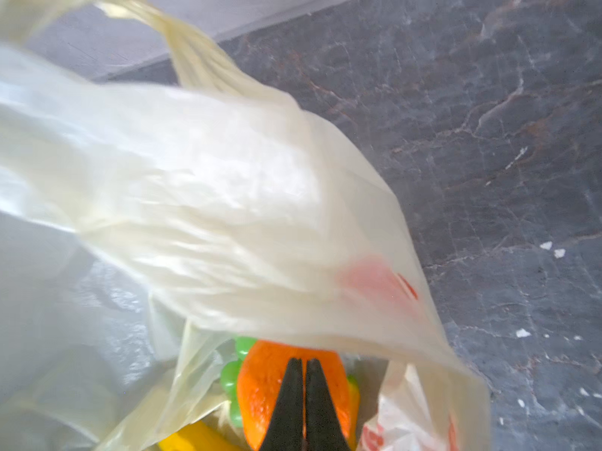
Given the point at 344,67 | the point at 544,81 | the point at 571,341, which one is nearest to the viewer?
the point at 571,341

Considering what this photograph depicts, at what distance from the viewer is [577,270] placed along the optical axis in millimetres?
149

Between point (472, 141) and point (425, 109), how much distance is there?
42 millimetres

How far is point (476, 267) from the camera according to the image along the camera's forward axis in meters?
0.170

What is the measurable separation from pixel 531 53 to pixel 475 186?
3.71 inches

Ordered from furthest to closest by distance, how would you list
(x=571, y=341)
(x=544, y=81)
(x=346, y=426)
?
(x=544, y=81) → (x=571, y=341) → (x=346, y=426)

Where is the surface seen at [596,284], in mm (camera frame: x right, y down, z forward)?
(175, 33, 145)

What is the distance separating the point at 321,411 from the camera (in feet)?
0.202

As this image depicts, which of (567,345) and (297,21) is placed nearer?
(567,345)

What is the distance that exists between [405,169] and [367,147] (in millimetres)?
36

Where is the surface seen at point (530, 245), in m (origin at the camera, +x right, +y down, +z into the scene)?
(0.149, 0.012, 0.159)

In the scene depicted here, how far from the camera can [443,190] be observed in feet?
0.604

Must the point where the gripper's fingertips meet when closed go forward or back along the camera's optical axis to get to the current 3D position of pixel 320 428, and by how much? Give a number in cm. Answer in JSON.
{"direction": "back", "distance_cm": 3.7}

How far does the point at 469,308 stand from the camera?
168 millimetres

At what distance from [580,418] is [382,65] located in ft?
0.852

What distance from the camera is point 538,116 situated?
0.166 m

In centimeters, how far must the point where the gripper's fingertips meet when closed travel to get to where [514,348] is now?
14.9

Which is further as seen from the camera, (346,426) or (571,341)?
(571,341)

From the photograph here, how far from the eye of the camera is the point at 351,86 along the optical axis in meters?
0.225

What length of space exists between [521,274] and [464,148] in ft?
0.291

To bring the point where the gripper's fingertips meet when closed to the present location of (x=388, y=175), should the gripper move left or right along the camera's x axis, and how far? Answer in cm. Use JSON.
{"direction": "right", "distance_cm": 6.9}

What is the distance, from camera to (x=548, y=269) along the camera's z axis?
0.154m

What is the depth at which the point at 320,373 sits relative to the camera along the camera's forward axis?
0.231 ft

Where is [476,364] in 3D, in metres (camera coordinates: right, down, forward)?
(0.116, 0.086, 0.163)

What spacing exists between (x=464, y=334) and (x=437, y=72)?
7.27 inches

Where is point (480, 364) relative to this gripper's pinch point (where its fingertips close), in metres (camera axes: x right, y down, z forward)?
(0.117, 0.035, 0.068)
